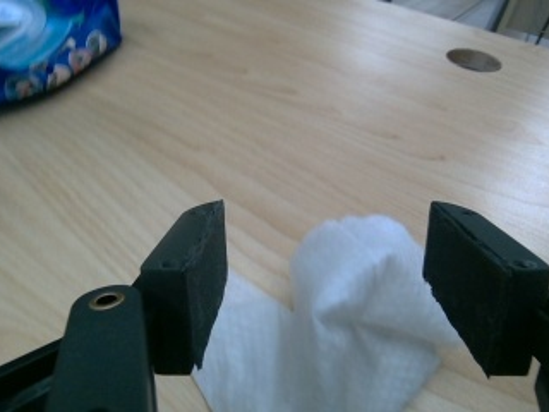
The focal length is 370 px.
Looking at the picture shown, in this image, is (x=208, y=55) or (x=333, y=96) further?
(x=208, y=55)

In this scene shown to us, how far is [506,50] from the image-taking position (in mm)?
349

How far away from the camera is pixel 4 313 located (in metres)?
0.156

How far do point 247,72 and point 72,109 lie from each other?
0.130 m

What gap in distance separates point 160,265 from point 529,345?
72 mm

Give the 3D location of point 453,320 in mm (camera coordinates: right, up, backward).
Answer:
(42, -27, -84)

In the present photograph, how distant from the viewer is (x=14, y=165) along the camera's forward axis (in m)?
0.219

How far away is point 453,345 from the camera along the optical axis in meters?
0.144

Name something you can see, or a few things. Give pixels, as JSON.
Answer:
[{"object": "crumpled white tissue", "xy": [354, 301]}]

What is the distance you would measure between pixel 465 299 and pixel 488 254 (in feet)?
0.043

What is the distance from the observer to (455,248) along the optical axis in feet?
0.274

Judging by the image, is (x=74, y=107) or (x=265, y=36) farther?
(x=265, y=36)

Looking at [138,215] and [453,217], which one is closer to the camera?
[453,217]

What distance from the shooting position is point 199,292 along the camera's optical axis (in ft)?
0.244

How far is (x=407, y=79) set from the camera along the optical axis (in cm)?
30.2

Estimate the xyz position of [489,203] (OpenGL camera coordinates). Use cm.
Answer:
(12.1, 0.1, -20.2)

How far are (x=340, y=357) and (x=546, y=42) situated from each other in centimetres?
155.2

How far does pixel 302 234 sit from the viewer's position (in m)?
0.186
